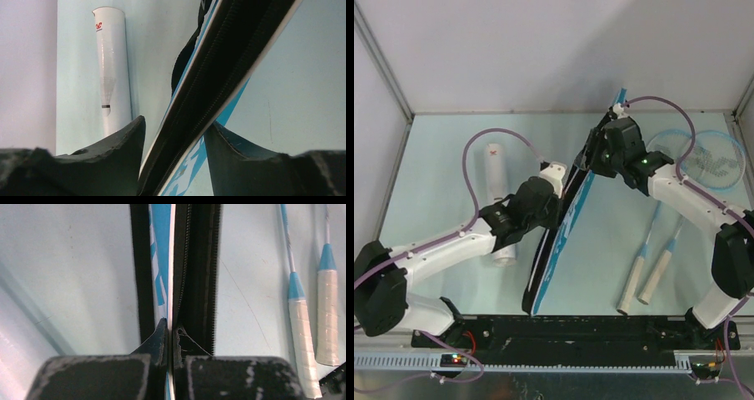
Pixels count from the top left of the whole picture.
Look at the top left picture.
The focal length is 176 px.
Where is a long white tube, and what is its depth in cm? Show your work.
Pixel: (110, 69)
Endpoints: (99, 72), (128, 70)
Span in pixels = sqrt((128 - 99)^2 + (72 - 70)^2) = 29 px
Actual span: about 5.9 cm
Depth = focal length * actual span / span in pixels = 176 * 5.9 / 29 = 35.8 cm
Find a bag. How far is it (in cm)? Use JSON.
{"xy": [228, 53], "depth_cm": 8.5}
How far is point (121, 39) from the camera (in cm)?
38.7
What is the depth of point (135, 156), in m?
0.113
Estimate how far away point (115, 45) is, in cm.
37.4
